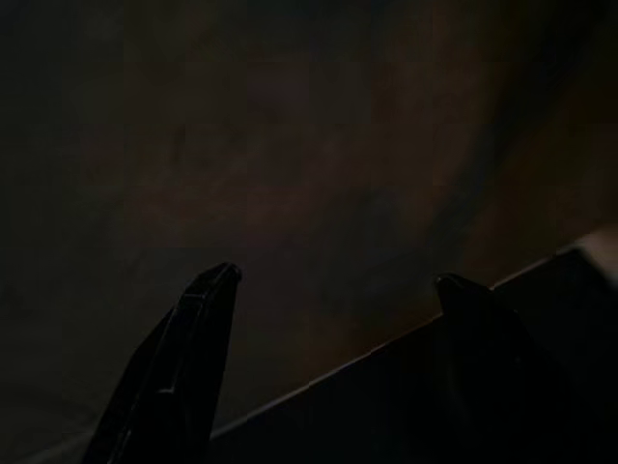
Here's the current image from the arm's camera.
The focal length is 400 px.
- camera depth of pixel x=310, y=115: 0.22 m
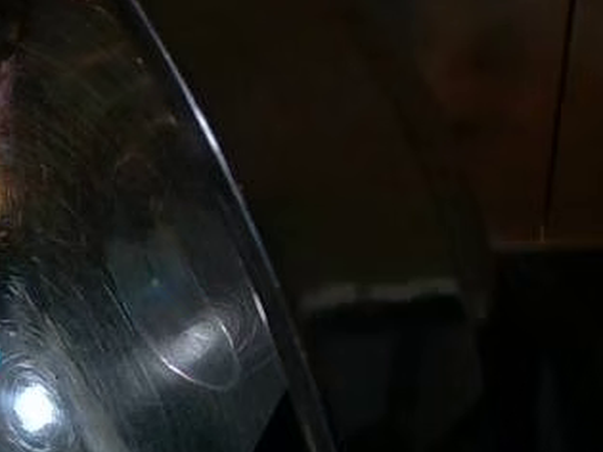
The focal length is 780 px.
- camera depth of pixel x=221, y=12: 0.06 m
